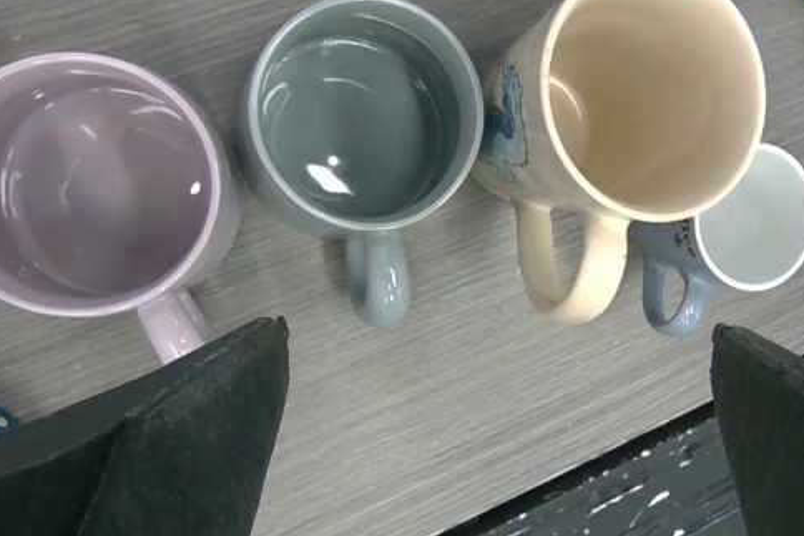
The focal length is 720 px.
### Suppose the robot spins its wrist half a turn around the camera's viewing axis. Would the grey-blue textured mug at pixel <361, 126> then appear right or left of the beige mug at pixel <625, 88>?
Right

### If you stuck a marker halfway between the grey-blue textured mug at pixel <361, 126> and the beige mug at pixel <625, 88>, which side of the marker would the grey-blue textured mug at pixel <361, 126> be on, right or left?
Left

